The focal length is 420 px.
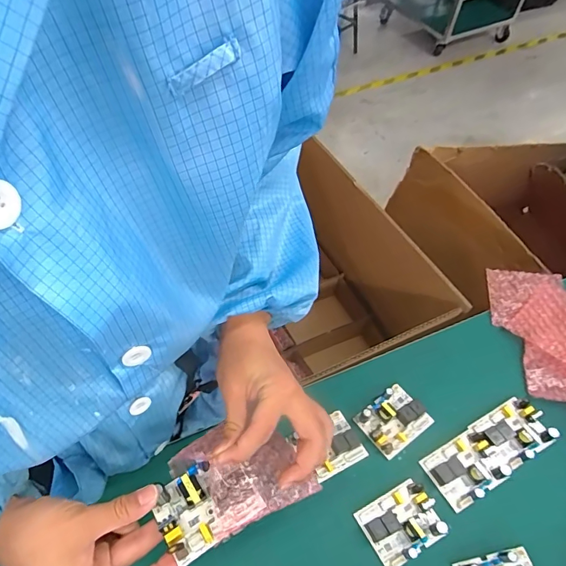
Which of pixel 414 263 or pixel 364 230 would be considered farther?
pixel 364 230

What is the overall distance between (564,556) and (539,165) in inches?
39.98

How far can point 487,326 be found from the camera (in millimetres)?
625

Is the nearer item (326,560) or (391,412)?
(326,560)

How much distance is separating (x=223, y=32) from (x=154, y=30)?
0.104 feet

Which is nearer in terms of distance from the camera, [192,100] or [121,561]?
[192,100]

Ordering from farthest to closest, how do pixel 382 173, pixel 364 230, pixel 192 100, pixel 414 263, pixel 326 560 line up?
pixel 382 173 → pixel 364 230 → pixel 414 263 → pixel 326 560 → pixel 192 100

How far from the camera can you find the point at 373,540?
44.4 cm

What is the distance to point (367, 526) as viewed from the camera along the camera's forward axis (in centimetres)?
44.6

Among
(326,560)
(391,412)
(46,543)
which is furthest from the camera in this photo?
(391,412)

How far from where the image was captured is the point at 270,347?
1.228 ft

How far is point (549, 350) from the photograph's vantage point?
1.932 ft

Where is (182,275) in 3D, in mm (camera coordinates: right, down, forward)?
(-73, -5, 291)

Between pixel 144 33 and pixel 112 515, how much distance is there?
1.019 feet

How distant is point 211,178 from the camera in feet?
0.76

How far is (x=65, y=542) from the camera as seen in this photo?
10.76 inches

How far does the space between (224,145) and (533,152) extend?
1.23 m

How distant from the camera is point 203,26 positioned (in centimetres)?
19.1

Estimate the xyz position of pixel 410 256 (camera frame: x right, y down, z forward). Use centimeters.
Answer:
(21.3, -4.3, 73.6)

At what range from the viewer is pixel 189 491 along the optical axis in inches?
12.46

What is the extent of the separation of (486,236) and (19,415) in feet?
3.00

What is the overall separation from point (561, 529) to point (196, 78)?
56.8 cm

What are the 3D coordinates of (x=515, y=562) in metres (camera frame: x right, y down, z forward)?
(0.235, 0.285, 0.431)
